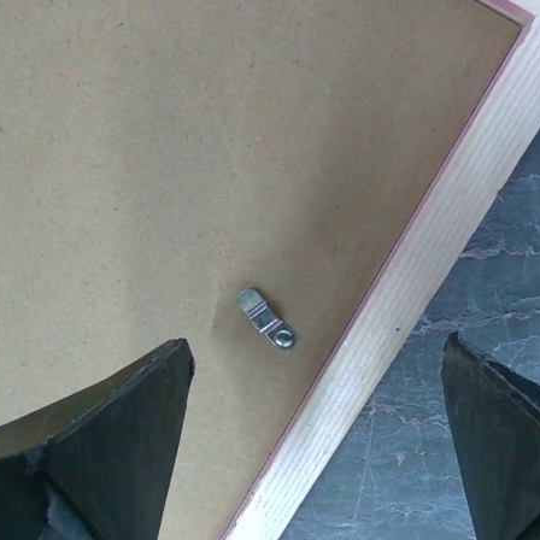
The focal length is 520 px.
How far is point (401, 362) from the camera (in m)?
0.172
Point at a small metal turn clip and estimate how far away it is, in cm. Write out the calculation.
Pixel: (268, 318)
Edges: (241, 291), (290, 348)
Size in the image = √((290 - 241)² + (348 - 291)²) = 75 px
Physical size ≈ 2.5 cm
Distance = focal length × physical size / size in the image = 520 × 2.5 / 75 = 17.3 cm
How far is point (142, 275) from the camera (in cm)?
16.7
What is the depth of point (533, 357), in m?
0.167
